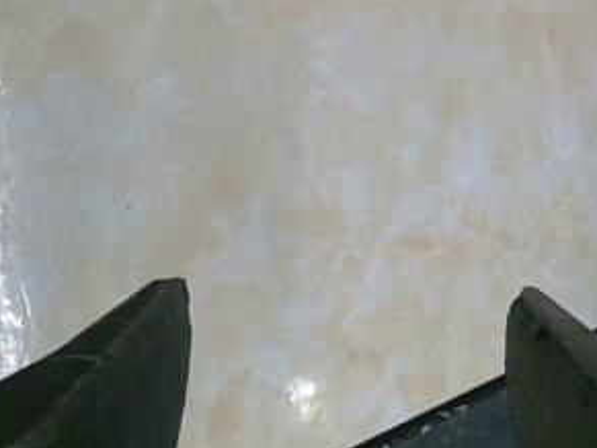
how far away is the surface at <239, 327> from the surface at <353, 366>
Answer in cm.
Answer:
5.6 centimetres
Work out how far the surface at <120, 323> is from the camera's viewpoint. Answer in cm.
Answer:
12.4 centimetres
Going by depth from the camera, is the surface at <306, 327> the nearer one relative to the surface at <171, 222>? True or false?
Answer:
false
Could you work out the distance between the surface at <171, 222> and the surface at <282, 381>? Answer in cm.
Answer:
6.8 centimetres
